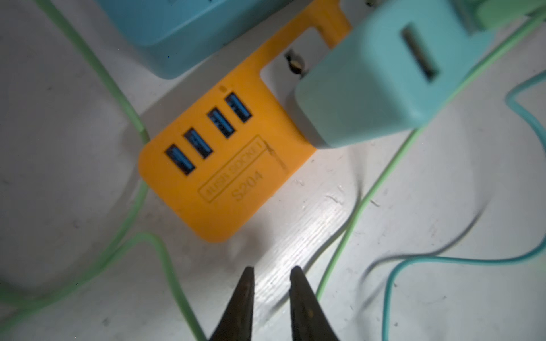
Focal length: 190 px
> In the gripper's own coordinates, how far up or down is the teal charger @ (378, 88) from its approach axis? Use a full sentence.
Seen from the wrist camera, the teal charger @ (378, 88) sits off the gripper axis vertically, at 82 millimetres up.
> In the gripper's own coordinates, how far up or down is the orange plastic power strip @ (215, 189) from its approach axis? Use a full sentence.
Seen from the wrist camera, the orange plastic power strip sits off the gripper axis vertically, at 43 millimetres up.
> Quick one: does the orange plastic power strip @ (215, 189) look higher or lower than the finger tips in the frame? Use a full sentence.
In the frame, the orange plastic power strip @ (215, 189) appears higher than the finger tips.
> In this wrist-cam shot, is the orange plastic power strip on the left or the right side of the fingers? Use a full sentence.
With respect to the fingers, the orange plastic power strip is located on the left.
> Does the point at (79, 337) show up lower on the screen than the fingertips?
Yes.
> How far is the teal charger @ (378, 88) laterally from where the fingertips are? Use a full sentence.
The off-center distance of the teal charger @ (378, 88) from the gripper centerline is 29 millimetres right.
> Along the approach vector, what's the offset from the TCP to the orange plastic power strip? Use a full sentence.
Along the tool axis, the orange plastic power strip sits beyond the tool tip by 7 millimetres.
